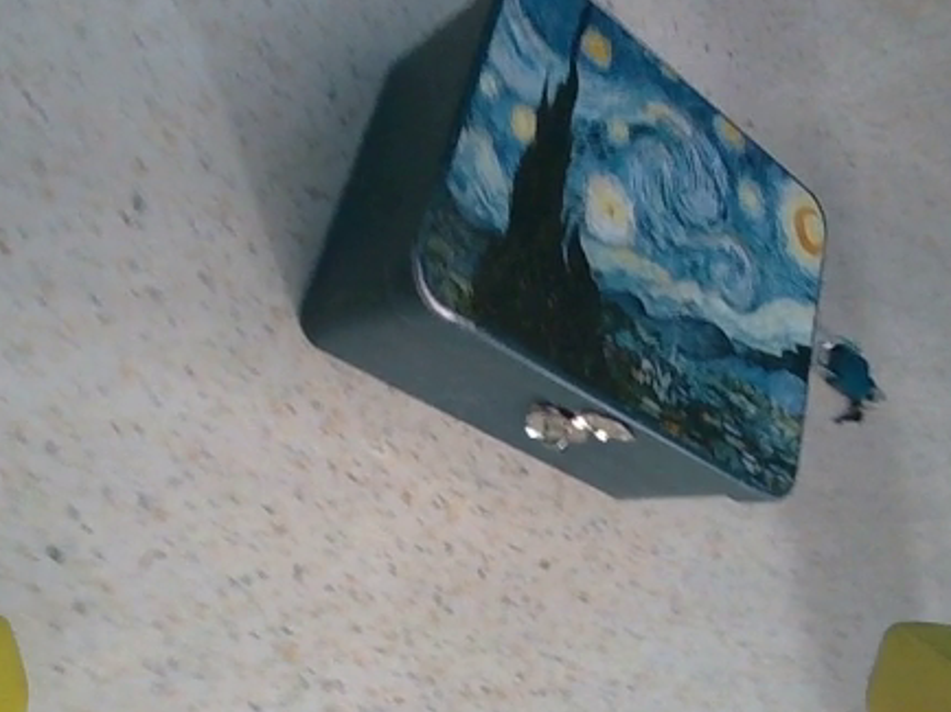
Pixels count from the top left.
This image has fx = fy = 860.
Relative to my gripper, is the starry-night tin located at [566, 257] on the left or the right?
Right.
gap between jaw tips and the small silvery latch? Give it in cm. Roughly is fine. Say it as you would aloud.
Nineteen centimetres.
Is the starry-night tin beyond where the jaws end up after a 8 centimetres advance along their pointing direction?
Yes.
